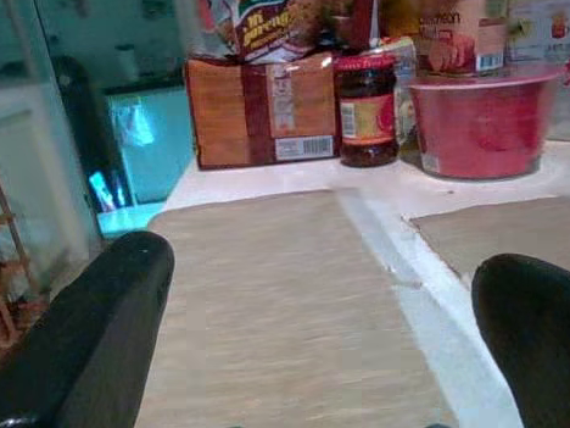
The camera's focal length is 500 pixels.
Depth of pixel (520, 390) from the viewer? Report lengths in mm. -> roughly 87 millimeters
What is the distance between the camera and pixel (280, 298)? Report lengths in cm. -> roughly 27.5 centimeters
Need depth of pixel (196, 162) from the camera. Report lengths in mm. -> roughly 570 millimeters
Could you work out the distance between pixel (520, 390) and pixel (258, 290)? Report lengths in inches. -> roughly 8.2 inches
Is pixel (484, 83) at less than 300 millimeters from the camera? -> nope
